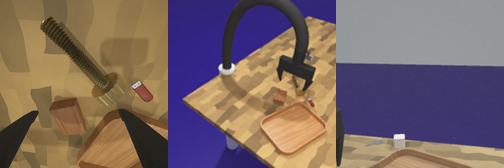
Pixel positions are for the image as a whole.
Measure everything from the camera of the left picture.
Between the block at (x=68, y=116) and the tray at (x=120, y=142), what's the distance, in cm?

16.5

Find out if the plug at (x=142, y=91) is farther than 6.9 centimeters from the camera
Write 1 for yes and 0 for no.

1

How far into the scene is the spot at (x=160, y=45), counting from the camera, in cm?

13.9

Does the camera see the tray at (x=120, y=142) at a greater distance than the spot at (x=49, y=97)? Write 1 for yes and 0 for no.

1

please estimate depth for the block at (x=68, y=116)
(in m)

0.179

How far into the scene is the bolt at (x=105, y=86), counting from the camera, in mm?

136

